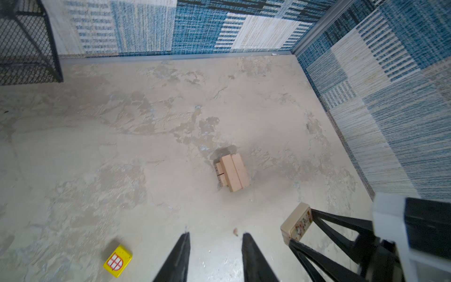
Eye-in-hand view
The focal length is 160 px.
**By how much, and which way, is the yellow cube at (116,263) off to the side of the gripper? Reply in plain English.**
The left-right offset of the yellow cube at (116,263) with respect to the end effector is 151 mm to the left.

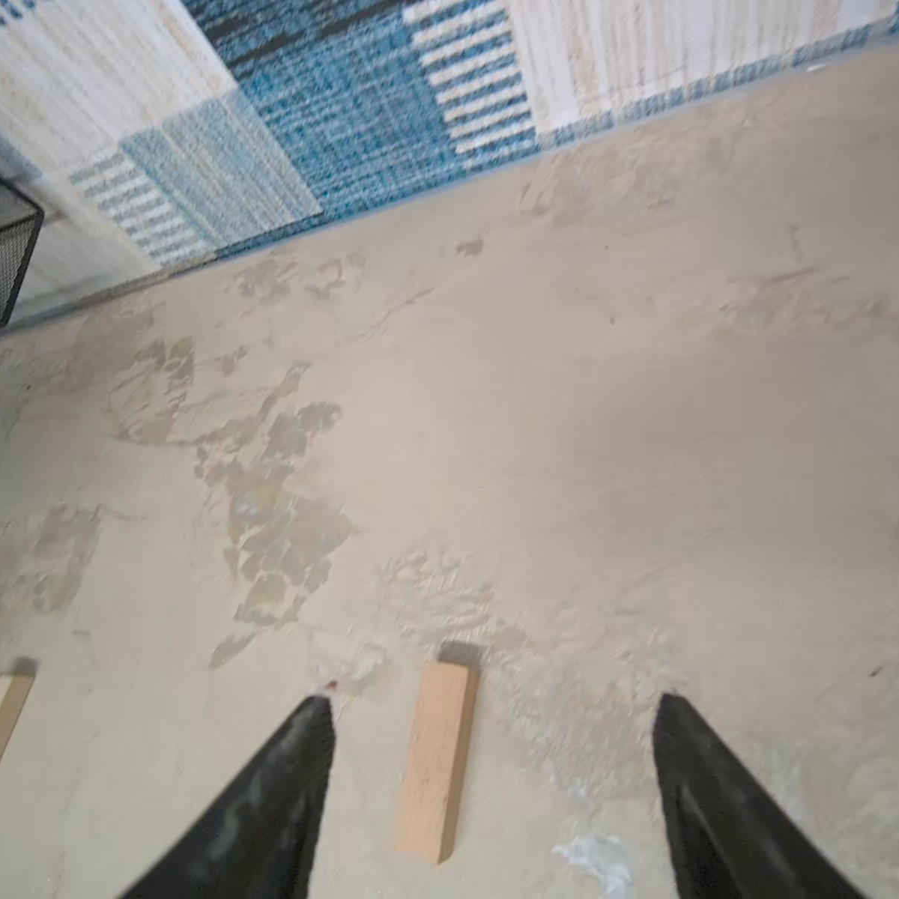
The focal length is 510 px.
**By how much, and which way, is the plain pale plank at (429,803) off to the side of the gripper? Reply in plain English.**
The left-right offset of the plain pale plank at (429,803) with respect to the end effector is 28 mm to the left.

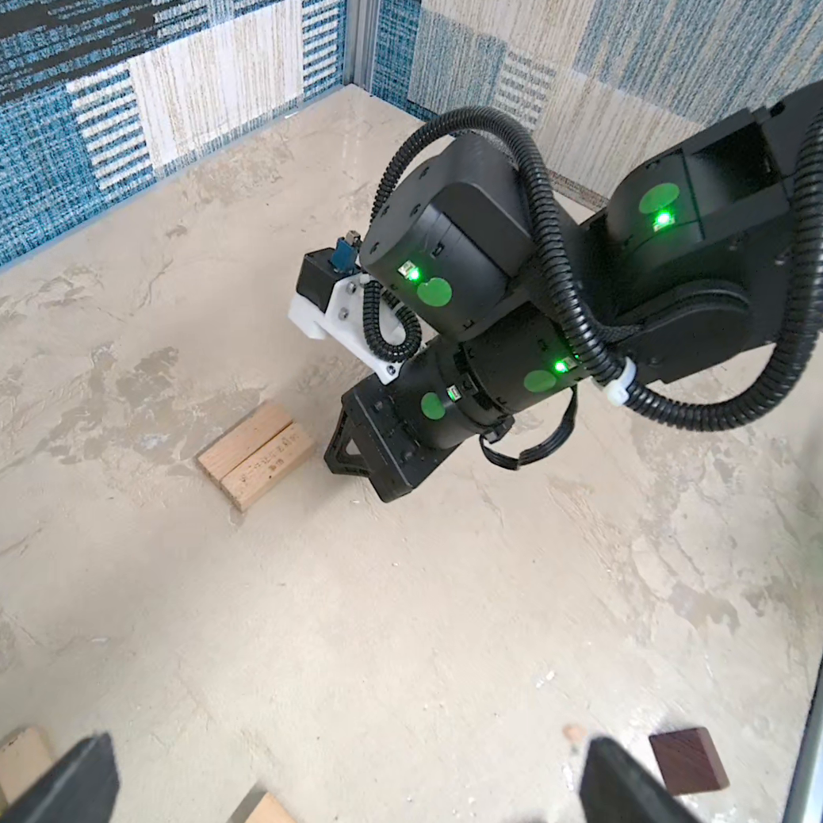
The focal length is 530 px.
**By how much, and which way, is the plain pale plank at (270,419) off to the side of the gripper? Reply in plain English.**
The left-right offset of the plain pale plank at (270,419) with respect to the end effector is 57 mm to the left.

